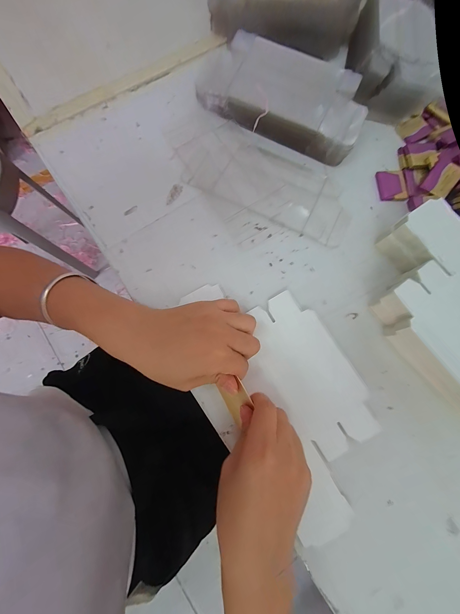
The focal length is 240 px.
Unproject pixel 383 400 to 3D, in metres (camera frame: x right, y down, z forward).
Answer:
(0.151, 0.092, 0.238)

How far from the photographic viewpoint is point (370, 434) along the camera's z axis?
225 millimetres

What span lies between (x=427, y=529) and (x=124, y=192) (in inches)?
17.89

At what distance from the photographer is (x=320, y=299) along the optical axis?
0.856ft

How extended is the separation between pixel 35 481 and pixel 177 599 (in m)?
0.961

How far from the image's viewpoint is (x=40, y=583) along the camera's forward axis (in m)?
0.169

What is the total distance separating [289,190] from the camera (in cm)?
28.5

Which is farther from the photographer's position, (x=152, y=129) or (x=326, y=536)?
(x=152, y=129)

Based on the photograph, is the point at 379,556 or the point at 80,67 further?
the point at 80,67

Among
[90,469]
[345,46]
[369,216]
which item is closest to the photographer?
[90,469]

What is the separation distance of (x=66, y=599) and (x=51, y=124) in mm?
475

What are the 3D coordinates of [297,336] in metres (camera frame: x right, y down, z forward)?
(0.070, 0.030, 0.248)

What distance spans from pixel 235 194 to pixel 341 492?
0.321m

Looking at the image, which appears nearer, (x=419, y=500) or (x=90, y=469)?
(x=419, y=500)

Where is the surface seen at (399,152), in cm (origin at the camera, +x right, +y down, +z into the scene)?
(21.5, -19.6, 30.5)

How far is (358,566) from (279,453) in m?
0.142

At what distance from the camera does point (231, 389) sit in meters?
0.218

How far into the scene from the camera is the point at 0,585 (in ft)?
0.514

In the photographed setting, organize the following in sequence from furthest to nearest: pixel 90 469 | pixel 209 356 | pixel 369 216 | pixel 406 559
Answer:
pixel 369 216, pixel 90 469, pixel 406 559, pixel 209 356

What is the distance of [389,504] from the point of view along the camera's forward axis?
21.7 centimetres

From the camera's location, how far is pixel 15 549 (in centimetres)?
17.1

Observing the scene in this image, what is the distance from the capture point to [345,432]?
22.7 centimetres
